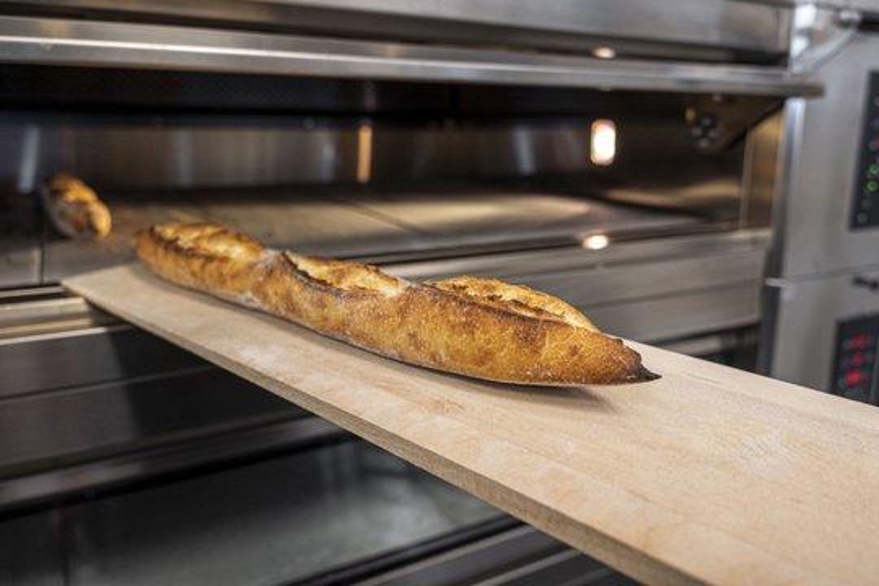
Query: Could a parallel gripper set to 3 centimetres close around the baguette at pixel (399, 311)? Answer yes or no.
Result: No
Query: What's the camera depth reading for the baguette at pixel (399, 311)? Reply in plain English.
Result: The camera is 107.7 centimetres from the baguette at pixel (399, 311).
